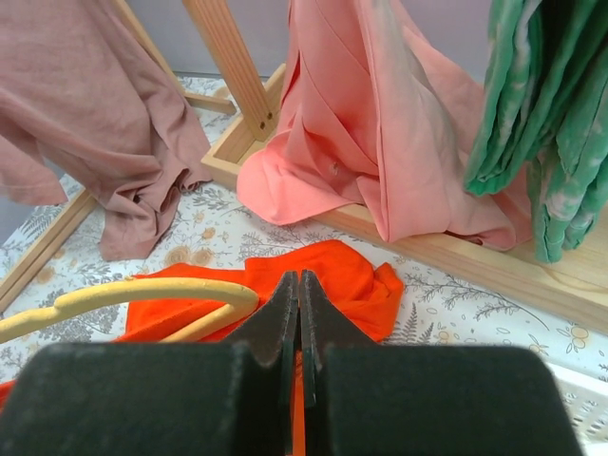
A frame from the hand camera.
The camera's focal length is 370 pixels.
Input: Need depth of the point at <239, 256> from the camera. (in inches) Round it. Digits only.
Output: 19
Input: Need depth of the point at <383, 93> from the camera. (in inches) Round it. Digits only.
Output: 9
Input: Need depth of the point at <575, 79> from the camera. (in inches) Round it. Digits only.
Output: 8
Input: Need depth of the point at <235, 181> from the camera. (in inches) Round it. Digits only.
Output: 21
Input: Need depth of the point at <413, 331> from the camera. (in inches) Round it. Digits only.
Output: 15
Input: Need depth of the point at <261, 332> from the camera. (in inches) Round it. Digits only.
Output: 3
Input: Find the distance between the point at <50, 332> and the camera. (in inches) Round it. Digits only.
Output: 20
